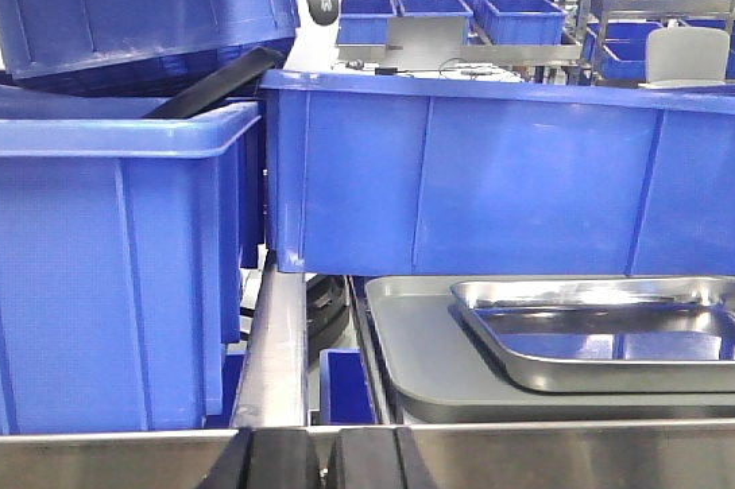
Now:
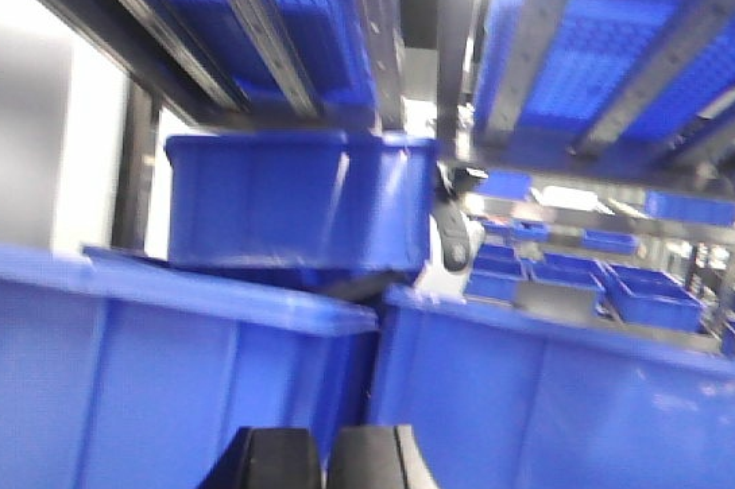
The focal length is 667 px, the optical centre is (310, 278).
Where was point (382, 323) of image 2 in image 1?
[265, 110]
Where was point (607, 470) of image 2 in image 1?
[493, 210]
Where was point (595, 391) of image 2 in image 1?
[478, 139]
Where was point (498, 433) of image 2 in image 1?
[394, 197]
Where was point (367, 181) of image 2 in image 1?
out of view
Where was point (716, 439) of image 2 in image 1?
[587, 163]
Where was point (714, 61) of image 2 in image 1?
out of view
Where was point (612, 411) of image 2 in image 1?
[495, 155]
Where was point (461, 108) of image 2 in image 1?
out of view
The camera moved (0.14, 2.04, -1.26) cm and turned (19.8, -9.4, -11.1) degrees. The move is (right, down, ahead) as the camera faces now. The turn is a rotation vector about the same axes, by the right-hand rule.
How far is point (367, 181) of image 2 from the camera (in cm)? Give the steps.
In image 1: out of view, so can't triangulate
Estimated depth ≈ 82.5 cm
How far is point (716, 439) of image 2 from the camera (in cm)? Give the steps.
In image 1: (587, 163)
Lens distortion: small
With the camera's turn undone = (587, 163) rotated by (-19.8, 9.4, 11.1) degrees = (728, 469)
Shift in y = 469 − 439 = 30 px
Pixels from centre = 469 − 278 = 191 px
Depth = (focal length × move down − pixels from centre × move ahead) ÷ shift = (667 × 2.04 − 191 × (-1.26)) ÷ 30 = (1360.68 − (-240.66)) ÷ 30 = 1601.34 ÷ 30 = 53.4 cm
